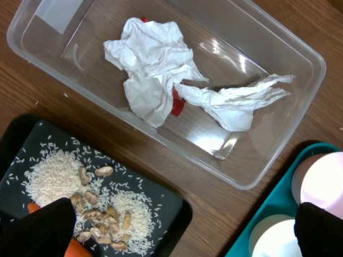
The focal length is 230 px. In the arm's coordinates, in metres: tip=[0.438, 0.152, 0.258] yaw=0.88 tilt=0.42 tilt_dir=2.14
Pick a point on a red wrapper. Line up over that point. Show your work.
Red wrapper: at (178, 105)
Spot straight below the gripper: (162, 141)
Offset right in the picture ~ 0.021 m
Offset up in the picture ~ 0.053 m
Picture right, in the arm's axes = (cos(yaw), sin(yaw)) = (cos(0.88), sin(0.88)) = (0.637, 0.771)
Picture up, in the arm's axes = (-sin(yaw), cos(yaw)) = (-0.771, 0.637)
Move = offset right * picture right + offset up * picture up = 0.021 * (0.637, 0.771) + 0.053 * (-0.771, 0.637) = (-0.027, 0.050) m
New position = tip + move = (0.438, 0.152) + (-0.027, 0.050) = (0.411, 0.202) m
Length of the move = sqrt((-0.027)**2 + 0.050**2) = 0.057 m
Lined up before moving (within 0.02 m)? 0.057 >= 0.02, so no
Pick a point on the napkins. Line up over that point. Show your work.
Napkins: at (153, 67)
Spot straight below the gripper: (162, 141)
Offset right in the picture ~ -0.014 m
Offset up in the picture ~ 0.104 m
Picture right, in the arm's axes = (cos(yaw), sin(yaw)) = (cos(0.88), sin(0.88)) = (0.637, 0.771)
Picture up, in the arm's axes = (-sin(yaw), cos(yaw)) = (-0.771, 0.637)
Move = offset right * picture right + offset up * picture up = -0.014 * (0.637, 0.771) + 0.104 * (-0.771, 0.637) = (-0.089, 0.055) m
New position = tip + move = (0.438, 0.152) + (-0.089, 0.055) = (0.349, 0.207) m
Length of the move = sqrt((-0.089)**2 + 0.055**2) = 0.105 m
Lined up before moving (within 0.02 m)? 0.105 >= 0.02, so no
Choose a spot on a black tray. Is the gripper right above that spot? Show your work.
Black tray: at (3, 161)
Spot straight below the gripper: (162, 141)
Offset right in the picture ~ -0.216 m
Offset up in the picture ~ -0.024 m
Picture right, in the arm's axes = (cos(yaw), sin(yaw)) = (cos(0.88), sin(0.88)) = (0.637, 0.771)
Picture up, in the arm's axes = (-sin(yaw), cos(yaw)) = (-0.771, 0.637)
Move = offset right * picture right + offset up * picture up = -0.216 * (0.637, 0.771) + (-0.024) * (-0.771, 0.637) = (-0.119, -0.182) m
New position = tip + move = (0.438, 0.152) + (-0.119, -0.182) = (0.319, -0.030) m
Length of the move = sqrt((-0.119)**2 + (-0.182)**2) = 0.217 m
Lined up (within 0.02 m)? 0.217 >= 0.02, so no
